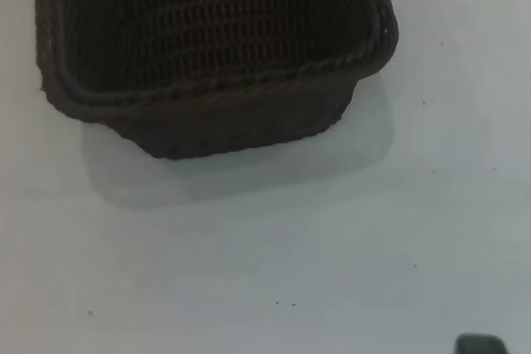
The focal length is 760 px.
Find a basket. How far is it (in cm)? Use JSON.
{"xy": [206, 11], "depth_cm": 54.5}
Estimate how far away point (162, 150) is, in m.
0.456
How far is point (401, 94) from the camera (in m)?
0.543
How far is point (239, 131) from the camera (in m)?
0.452
